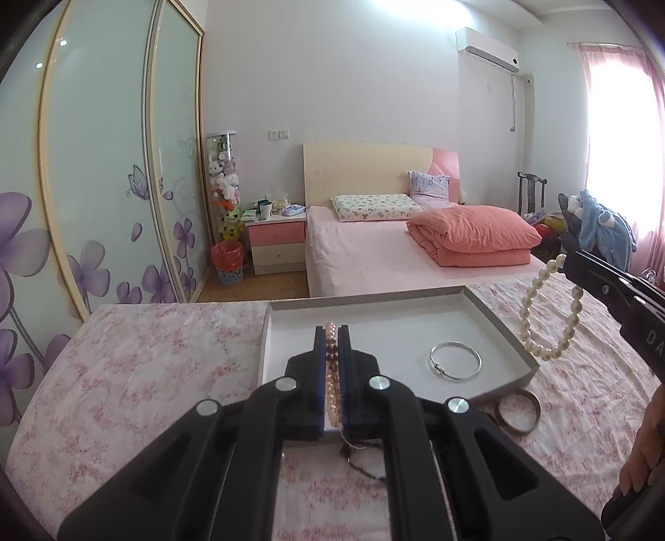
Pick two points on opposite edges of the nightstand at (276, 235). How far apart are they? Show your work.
True span ≈ 45.4 cm
Opposite edges: (275, 215), (280, 272)
Span in pixels = √((280 − 275)² + (272 − 215)²) = 57 px
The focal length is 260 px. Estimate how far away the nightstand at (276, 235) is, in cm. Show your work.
Depth = focal length × true span ÷ span in pixels = 260 × 45.4 ÷ 57 = 207.1 cm
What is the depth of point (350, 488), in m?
0.160
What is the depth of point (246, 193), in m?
2.043
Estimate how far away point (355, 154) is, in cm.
197.8
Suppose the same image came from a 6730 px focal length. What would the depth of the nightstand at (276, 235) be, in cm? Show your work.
Depth = focal length × true span ÷ span in pixels = 6730 × 45.4 ÷ 57 = 5360.4 cm
